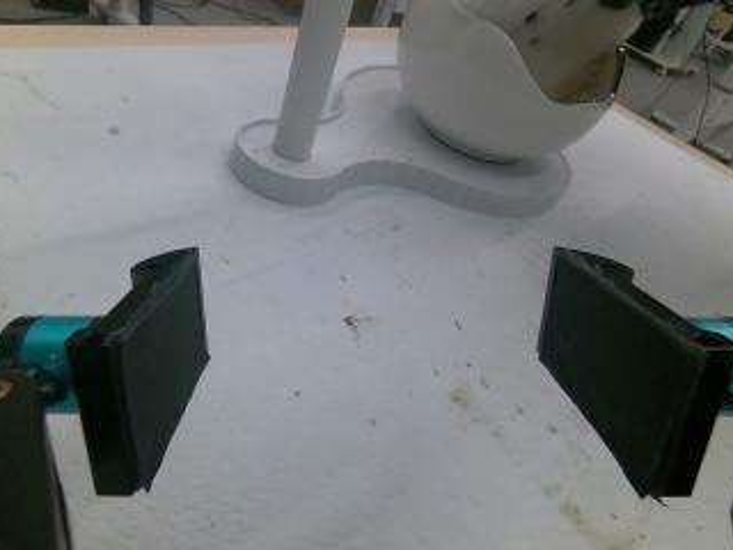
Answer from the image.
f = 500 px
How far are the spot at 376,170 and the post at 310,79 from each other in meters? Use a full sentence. Going straight from the spot at 376,170 to the post at 310,79 covers 0.07 metres.
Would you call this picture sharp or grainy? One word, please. Grainy
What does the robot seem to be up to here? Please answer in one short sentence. The gripper is held open over a table, facing a white stand with a rounded pot-like container on it.
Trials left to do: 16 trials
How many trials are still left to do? 16 trials
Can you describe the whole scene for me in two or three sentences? Two dark gripper pads with teal parts behind them are spread apart above a white tabletop dotted with specks and stains. Beyond them is a white, curvy-edged base holding an upright pole and a rounded white container with a wavy rim. Past the table's edge, a cluttered floor with cables and equipment is visible.
